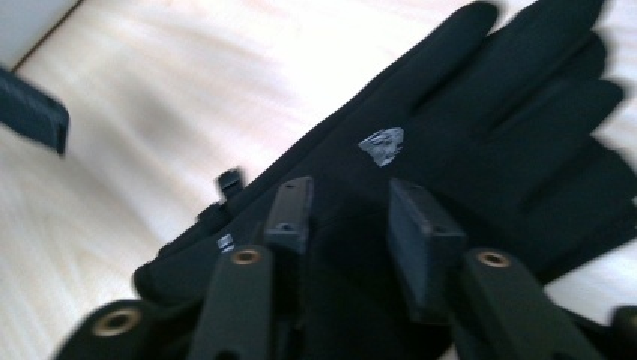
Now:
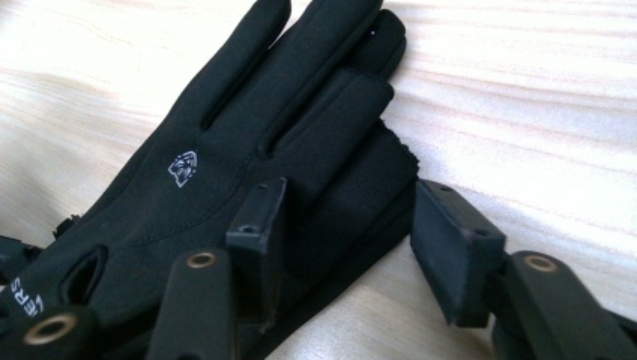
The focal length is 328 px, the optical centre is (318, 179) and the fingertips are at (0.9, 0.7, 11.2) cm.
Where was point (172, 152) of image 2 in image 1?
[369, 128]
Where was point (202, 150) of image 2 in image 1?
[409, 129]
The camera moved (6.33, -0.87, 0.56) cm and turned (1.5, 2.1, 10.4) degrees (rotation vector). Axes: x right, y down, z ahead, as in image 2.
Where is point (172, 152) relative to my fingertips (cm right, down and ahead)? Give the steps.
Match in image 1: (369, 128)
Lens distortion: small
With the camera's turn undone = (369, 128) rotated by (-1.5, -2.1, -10.4) degrees = (347, 130)
Shift in x = 347 − 172 = 175 px
Pixels from centre = 347 − 318 = 29 px
Depth = (focal length × move right − pixels from centre × move ahead) ÷ shift = (328 × 6.33 − 29 × 0.56) ÷ 175 = (2076.24 − 16.24) ÷ 175 = 2060 ÷ 175 = 11.8 cm
Right of the camera = (x − centre x) × depth ÷ focal length = (172 − 318) × 11.8 ÷ 328 = -5.3 cm
Down from the camera = (y − centre y) × depth ÷ focal length = (152 − 179) × 11.8 ÷ 328 = -1.0 cm
Offset = (right, down, depth) − fingertips = (-5.3, -1.0, 11.8) − (0.9, 0.7, 11.2) = (-6.2, -1.7, 0.6) cm
Between the fingers? no
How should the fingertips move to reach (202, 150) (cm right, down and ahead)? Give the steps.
Match in image 1: (409, 129)
Lens distortion: small
With the camera's turn undone = (409, 129) rotated by (-1.5, -2.1, -10.4) degrees = (386, 124)
Shift in x = 386 − 202 = 184 px
Pixels from centre = 386 − 318 = 68 px
Depth = (focal length × move right − pixels from centre × move ahead) ÷ shift = (328 × 6.33 − 68 × 0.56) ÷ 184 = (2076.24 − 38.08) ÷ 184 = 2038.16 ÷ 184 = 11.1 cm
Right of the camera = (x − centre x) × depth ÷ focal length = (202 − 318) × 11.1 ÷ 328 = -3.9 cm
Down from the camera = (y − centre y) × depth ÷ focal length = (150 − 179) × 11.1 ÷ 328 = -1.0 cm
Offset = (right, down, depth) − fingertips = (-3.9, -1.0, 11.1) − (0.9, 0.7, 11.2) = (-4.8, -1.7, -0.1) cm
Between the fingers? maybe
